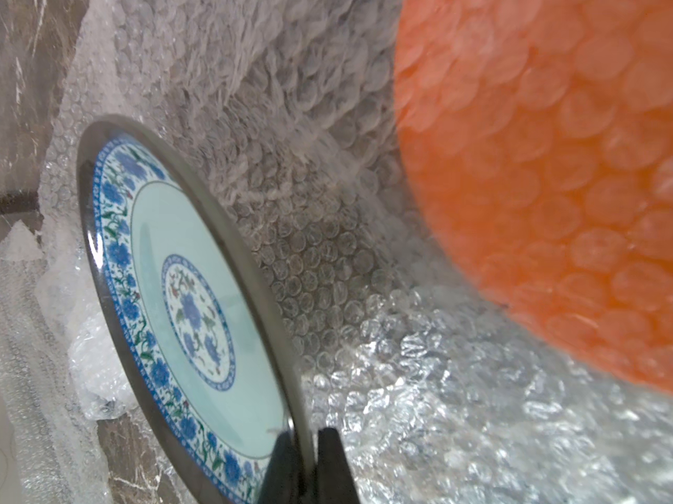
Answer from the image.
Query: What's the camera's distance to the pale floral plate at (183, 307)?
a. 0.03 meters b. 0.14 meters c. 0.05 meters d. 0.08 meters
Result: b
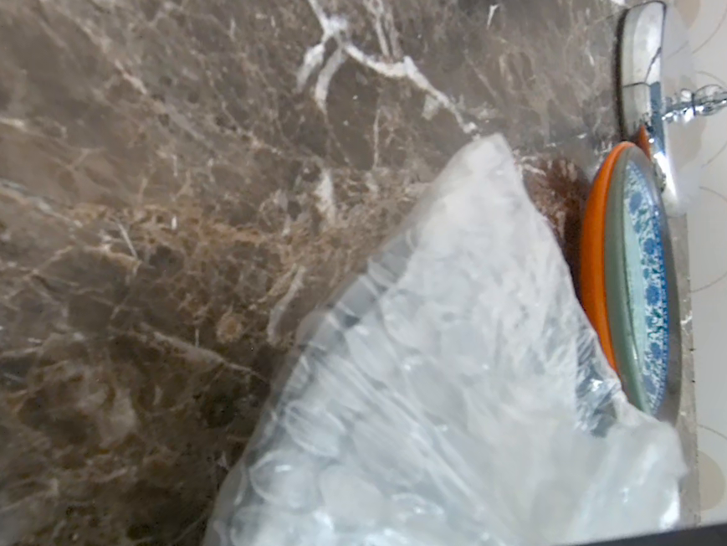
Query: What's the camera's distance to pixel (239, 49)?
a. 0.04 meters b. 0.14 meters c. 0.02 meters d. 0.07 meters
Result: b
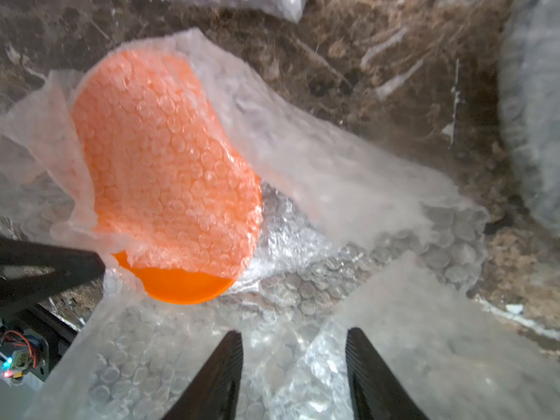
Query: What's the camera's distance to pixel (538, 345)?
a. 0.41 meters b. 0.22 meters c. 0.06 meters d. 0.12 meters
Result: d
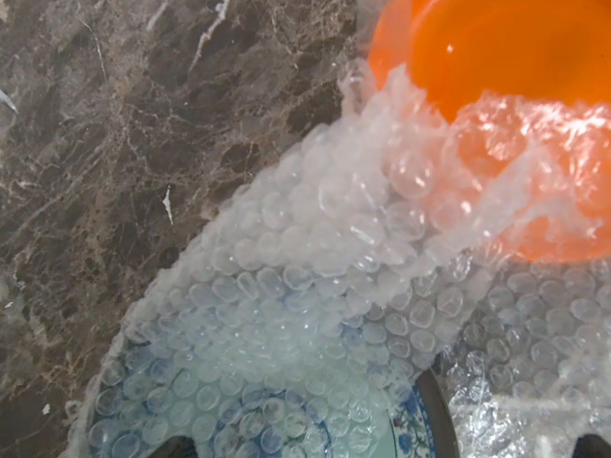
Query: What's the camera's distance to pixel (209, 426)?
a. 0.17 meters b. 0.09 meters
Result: a
